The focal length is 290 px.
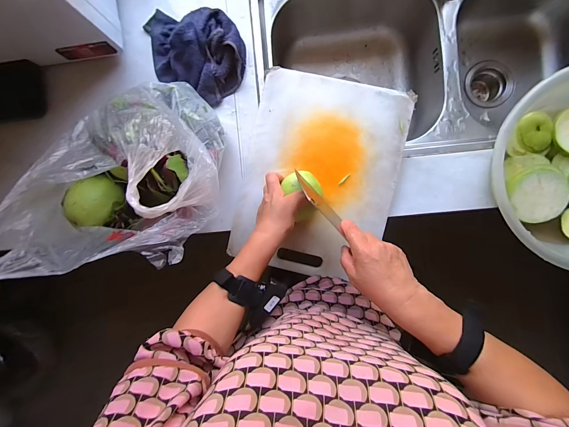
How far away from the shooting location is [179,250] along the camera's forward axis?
40.4 cm

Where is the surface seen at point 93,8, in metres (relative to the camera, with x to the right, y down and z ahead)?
(-0.320, -0.344, 0.479)

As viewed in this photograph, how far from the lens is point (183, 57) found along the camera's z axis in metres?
0.53

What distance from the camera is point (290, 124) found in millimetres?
529

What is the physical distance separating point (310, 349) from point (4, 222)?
0.41m

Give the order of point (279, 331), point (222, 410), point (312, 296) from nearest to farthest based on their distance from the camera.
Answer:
point (222, 410), point (279, 331), point (312, 296)

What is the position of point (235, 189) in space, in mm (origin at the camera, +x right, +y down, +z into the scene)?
(-92, -46, 540)

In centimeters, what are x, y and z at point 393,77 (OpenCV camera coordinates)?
(27.0, -33.6, 70.8)

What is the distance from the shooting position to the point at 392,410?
0.23 metres

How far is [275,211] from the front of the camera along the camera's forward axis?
430 millimetres

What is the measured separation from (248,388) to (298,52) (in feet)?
2.35

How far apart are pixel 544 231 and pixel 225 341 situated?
0.55 metres

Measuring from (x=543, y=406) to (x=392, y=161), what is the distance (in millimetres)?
375

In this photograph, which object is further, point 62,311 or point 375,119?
point 62,311

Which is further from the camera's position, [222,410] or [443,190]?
[443,190]

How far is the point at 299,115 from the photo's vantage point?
529mm

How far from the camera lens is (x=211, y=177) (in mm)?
393

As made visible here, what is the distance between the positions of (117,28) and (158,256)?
1.470 feet

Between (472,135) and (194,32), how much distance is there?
54.9cm

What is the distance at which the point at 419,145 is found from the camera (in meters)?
0.54

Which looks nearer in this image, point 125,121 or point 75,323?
point 125,121

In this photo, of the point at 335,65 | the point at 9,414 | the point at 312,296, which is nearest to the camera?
the point at 312,296

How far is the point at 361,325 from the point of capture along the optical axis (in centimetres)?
39.4
